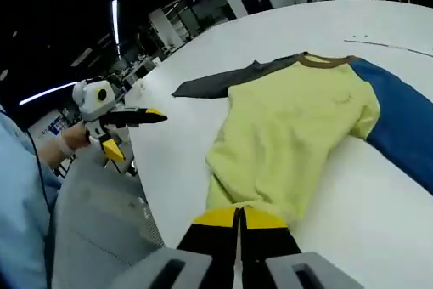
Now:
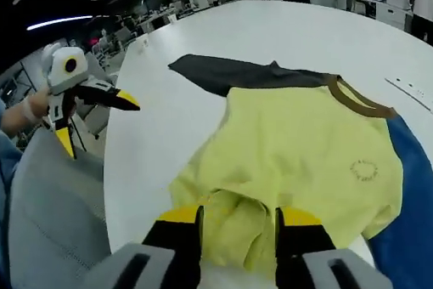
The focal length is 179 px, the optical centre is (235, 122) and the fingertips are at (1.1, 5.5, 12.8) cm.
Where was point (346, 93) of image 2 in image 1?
[313, 60]
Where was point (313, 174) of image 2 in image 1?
[305, 111]
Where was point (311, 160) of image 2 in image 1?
[301, 105]
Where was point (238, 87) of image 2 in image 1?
[234, 85]
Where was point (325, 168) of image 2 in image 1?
[313, 106]
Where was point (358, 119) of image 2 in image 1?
[327, 71]
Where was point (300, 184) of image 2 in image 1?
[298, 121]
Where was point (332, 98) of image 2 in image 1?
[304, 67]
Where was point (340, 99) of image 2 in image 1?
[310, 65]
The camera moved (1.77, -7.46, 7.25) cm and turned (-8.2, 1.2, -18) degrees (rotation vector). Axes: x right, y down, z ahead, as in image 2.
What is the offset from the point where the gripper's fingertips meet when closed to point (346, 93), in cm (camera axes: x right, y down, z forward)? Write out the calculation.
Match in image 1: (313, 60)
Lens distortion: too large to triangulate
Depth by eye ≈ 24.9 cm
Right of the camera ≈ 18.1 cm
Down from the camera ≈ -4.6 cm
Offset = (right, down, depth) - fingertips = (18.1, -4.6, 24.9) - (1.1, 5.5, 12.8) = (17.0, -10.1, 12.1) cm
Between the fingers? no
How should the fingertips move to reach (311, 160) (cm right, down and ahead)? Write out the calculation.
Match in image 1: (301, 105)
Lens distortion: small
With the camera's turn undone = (301, 105) rotated by (8.2, -1.2, 18) degrees = (304, 100)
Disparity in y = 100 - 160 = -60 px
Pixels from centre = 100 - 122 = -22 px
Depth = (focal length · move down - pixels from centre · move ahead) / disparity = (179 · (-7.46) - (-22) · 7.25) / (-60) = (-1335.34 - (-159.5)) / (-60) = -1175.84 / (-60) = 19.6 cm
Right of the camera ≈ 9.0 cm
Down from the camera ≈ 4.5 cm
Offset = (right, down, depth) - fingertips = (9.0, 4.5, 19.6) - (1.1, 5.5, 12.8) = (7.9, -1.0, 6.8) cm
Between the fingers? no
